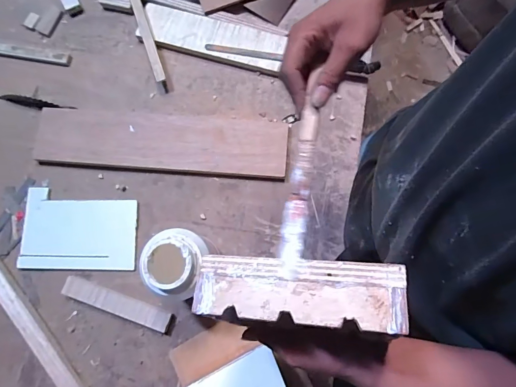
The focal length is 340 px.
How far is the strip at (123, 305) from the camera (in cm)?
56.4
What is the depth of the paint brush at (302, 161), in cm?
29.8
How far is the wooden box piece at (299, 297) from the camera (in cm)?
26.2
